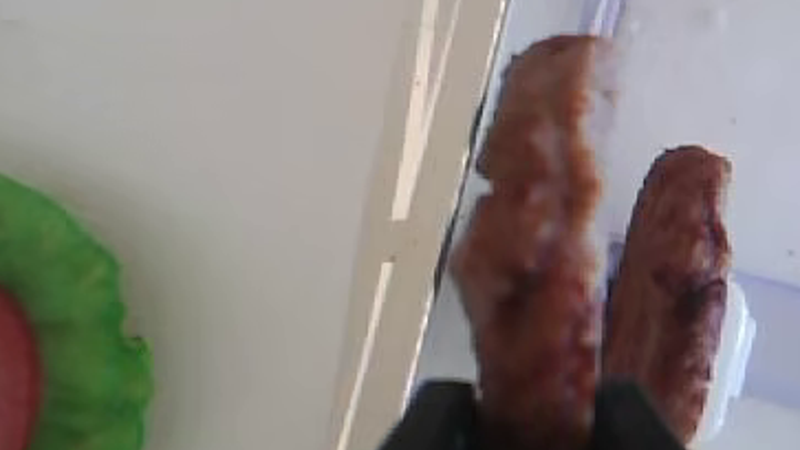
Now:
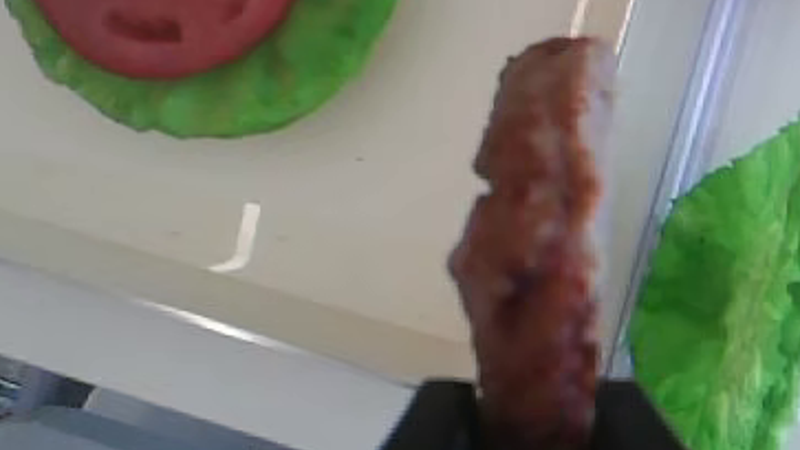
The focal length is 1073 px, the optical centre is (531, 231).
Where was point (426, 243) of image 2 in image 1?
out of view
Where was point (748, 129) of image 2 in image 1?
out of view
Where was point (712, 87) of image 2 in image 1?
out of view
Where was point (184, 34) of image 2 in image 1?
out of view
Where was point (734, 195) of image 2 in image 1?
out of view
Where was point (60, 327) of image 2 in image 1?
out of view
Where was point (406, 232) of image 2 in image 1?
out of view
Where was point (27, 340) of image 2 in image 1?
out of view
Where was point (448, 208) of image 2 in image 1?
out of view
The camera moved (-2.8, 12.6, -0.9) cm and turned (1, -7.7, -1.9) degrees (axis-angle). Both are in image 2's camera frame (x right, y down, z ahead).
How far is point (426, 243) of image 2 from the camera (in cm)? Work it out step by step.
Same point in image 1: out of view, so can't triangulate
Depth by eye ≈ 32.8 cm
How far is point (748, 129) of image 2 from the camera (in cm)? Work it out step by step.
Same point in image 1: out of view, so can't triangulate
Depth by eye ≈ 31.3 cm
